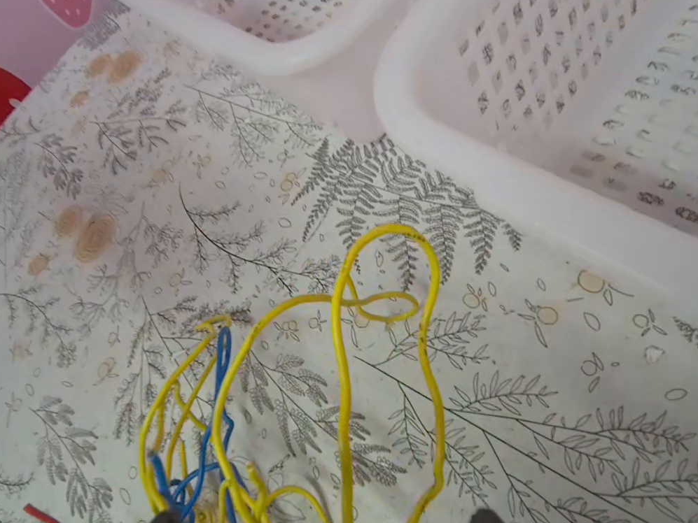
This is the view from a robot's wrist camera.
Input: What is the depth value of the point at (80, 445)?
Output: Around 27 cm.
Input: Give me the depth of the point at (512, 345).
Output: Around 22 cm.
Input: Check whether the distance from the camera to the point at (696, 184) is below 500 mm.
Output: Yes.
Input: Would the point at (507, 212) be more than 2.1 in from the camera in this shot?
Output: Yes.
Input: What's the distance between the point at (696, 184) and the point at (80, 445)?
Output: Around 35 cm.
